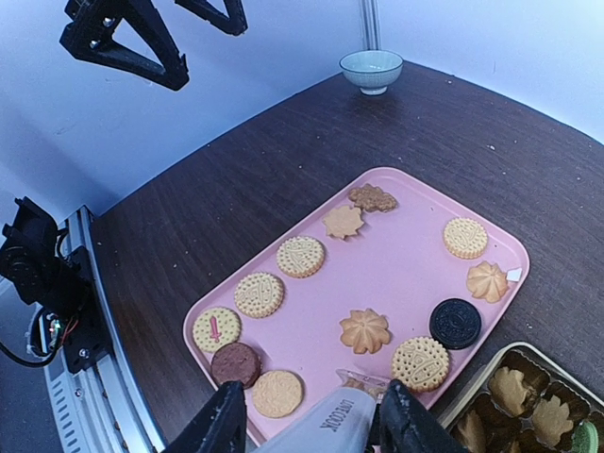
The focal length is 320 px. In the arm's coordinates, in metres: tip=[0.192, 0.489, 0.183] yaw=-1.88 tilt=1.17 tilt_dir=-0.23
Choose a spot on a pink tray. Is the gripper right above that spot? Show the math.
Pink tray: pixel (394, 269)
Where the gripper would land: (350, 435)
Offset right in the image ≈ 0.055 m
Offset up in the image ≈ 0.151 m
Image right, in the arm's axes = (cos(yaw), sin(yaw)) = (cos(-1.88), sin(-1.88)) = (-0.304, -0.953)
Image up, in the arm's axes = (-sin(yaw), cos(yaw)) = (0.953, -0.304)
Move = offset right × image right + offset up × image up = 0.055 × (-0.304, -0.953) + 0.151 × (0.953, -0.304) = (0.127, -0.098) m
Target = tip + move = (0.192, 0.489) + (0.127, -0.098) = (0.319, 0.391) m
Length of the move = √(0.127² + (-0.098)²) = 0.160 m
Lined up (within 0.02 m)? 0.160 ≥ 0.02, so no
